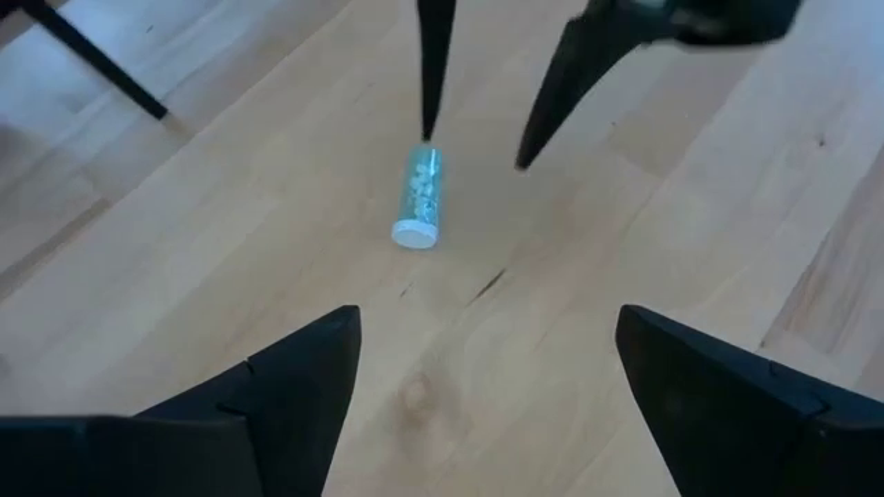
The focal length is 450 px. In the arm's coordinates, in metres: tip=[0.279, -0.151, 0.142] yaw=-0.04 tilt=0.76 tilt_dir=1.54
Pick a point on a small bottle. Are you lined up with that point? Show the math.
Small bottle: pixel (419, 198)
Going straight down, the gripper lands at: (466, 395)
Gap right in the picture: about -0.028 m
Gap up in the picture: about 0.112 m
Picture right, in the arm's axes = (cos(yaw), sin(yaw)) = (cos(-0.04), sin(-0.04)) = (0.999, -0.040)
Picture up, in the arm's axes = (-sin(yaw), cos(yaw)) = (0.040, 0.999)
Move = gap right * picture right + gap up * picture up = -0.028 * (0.999, -0.040) + 0.112 * (0.040, 0.999) = (-0.023, 0.113) m
Goal = tip + move = (0.279, -0.151) + (-0.023, 0.113) = (0.256, -0.038) m
Length of the move = sqrt((-0.023)^2 + 0.113^2) = 0.115 m
Lined up (within 0.02 m)? 0.115 >= 0.02, so no
